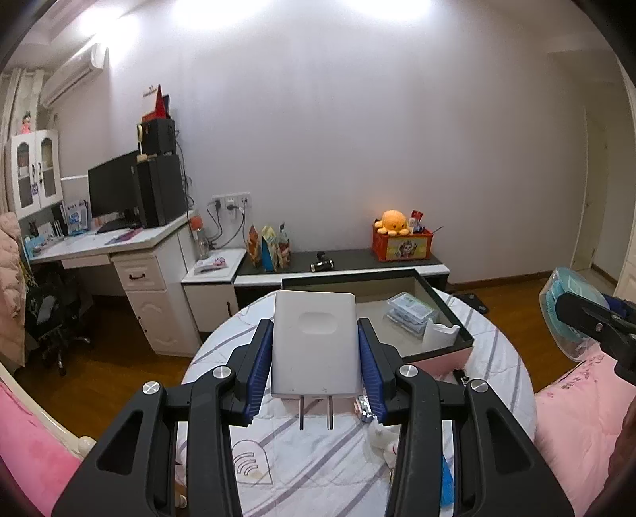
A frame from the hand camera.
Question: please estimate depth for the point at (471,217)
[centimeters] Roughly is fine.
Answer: 147 centimeters

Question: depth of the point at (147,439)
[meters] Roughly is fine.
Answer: 0.04 meters

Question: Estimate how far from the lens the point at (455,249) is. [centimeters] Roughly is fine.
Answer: 157 centimeters

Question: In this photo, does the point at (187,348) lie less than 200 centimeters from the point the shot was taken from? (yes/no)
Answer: Yes

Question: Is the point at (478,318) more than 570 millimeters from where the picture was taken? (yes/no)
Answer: No

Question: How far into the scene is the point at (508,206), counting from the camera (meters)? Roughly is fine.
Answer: 1.43 meters

